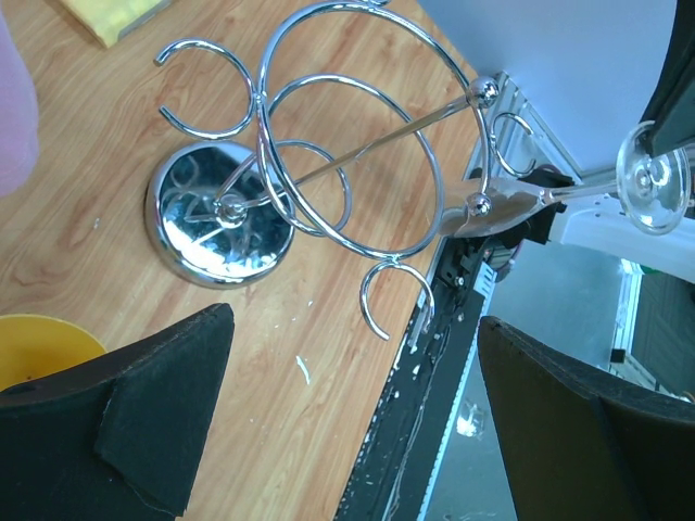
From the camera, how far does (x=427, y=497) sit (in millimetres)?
535

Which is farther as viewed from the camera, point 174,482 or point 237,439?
point 237,439

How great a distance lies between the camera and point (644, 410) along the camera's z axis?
69 mm

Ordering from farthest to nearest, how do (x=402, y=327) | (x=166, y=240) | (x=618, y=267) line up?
1. (x=618, y=267)
2. (x=402, y=327)
3. (x=166, y=240)

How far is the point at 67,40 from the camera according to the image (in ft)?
1.19

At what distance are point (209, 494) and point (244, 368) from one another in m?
0.12

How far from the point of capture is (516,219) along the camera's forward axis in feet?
0.84

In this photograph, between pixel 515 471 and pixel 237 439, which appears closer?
pixel 515 471

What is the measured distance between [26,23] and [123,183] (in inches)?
5.72

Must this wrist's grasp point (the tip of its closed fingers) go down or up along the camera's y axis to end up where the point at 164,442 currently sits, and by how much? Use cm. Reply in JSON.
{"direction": "down", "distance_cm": 2.4}

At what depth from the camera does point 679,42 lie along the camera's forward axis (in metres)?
0.26

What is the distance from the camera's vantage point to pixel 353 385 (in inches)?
19.43

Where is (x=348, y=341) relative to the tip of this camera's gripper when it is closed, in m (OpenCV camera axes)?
(-0.006, 0.071, 0.347)

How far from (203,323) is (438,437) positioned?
19.86 inches

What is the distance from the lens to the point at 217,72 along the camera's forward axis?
438 millimetres

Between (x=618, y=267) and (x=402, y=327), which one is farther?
(x=618, y=267)

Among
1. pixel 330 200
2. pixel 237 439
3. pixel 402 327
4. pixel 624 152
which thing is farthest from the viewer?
pixel 402 327

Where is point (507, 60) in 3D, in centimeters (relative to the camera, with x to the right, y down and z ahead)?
(26.4, -35.2, 72.5)

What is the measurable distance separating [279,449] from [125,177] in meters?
0.30

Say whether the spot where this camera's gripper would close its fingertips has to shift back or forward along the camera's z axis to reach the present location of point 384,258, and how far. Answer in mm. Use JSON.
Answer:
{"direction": "forward", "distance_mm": 86}

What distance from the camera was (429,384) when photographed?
1.825 ft

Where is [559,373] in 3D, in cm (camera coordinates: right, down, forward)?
(4.5, 2.4, 9.1)

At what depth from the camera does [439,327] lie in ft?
1.91

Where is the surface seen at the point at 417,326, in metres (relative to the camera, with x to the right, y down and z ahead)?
(0.083, 0.081, 0.560)

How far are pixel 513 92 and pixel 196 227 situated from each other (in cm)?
62.7

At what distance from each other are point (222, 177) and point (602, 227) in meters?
0.42

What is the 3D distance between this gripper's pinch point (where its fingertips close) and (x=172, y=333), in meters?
0.06
